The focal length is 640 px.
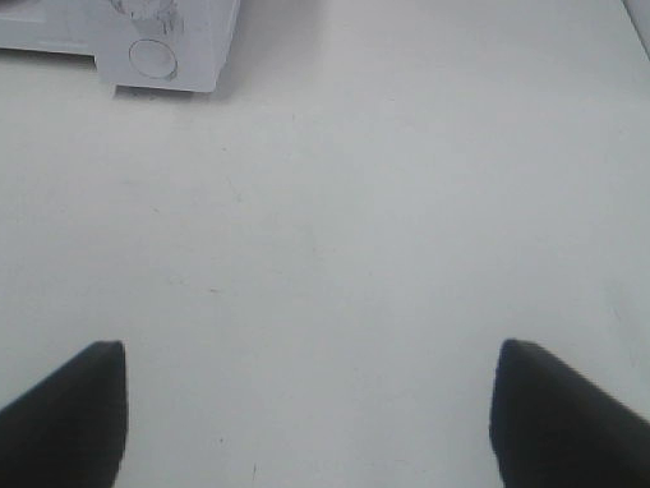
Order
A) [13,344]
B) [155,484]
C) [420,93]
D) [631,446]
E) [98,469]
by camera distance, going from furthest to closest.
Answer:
1. [420,93]
2. [13,344]
3. [155,484]
4. [98,469]
5. [631,446]

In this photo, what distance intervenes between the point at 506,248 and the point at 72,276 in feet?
0.969

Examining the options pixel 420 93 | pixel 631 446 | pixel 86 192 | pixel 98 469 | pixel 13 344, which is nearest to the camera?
pixel 631 446

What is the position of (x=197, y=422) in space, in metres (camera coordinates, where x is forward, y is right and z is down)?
(0.363, -0.072, 0.100)

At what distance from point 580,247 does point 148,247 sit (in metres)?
0.302

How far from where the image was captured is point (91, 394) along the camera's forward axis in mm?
100

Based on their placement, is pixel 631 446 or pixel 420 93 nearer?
pixel 631 446

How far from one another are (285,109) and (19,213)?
21.9 cm

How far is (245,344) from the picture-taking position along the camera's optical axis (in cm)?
39.4

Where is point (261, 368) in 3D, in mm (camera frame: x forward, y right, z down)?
(385, -38, 75)

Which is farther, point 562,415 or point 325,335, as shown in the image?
point 325,335

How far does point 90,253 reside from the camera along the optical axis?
42.8 cm

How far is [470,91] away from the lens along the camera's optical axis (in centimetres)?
55.8

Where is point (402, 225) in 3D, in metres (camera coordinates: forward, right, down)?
(0.459, 0.056, -0.013)

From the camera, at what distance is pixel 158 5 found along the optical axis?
1.425 feet

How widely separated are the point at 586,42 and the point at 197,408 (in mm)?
497

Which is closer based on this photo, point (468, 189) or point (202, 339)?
point (202, 339)

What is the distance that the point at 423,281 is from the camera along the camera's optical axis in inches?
16.94

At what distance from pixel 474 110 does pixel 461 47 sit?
3.47 inches

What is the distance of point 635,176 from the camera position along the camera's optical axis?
19.96 inches

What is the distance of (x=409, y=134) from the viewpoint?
1.700 ft

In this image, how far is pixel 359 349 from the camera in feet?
1.301

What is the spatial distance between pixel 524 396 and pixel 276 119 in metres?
0.436
